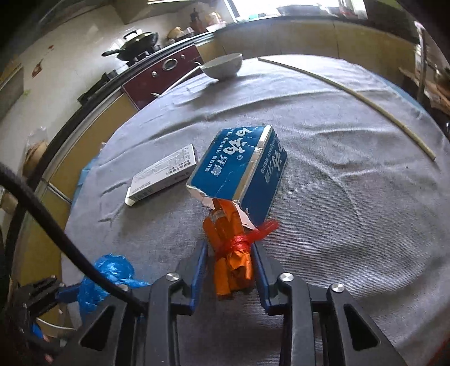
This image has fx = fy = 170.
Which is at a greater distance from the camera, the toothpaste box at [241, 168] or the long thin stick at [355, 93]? the long thin stick
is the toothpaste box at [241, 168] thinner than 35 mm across no
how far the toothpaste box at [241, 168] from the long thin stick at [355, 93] 265 mm
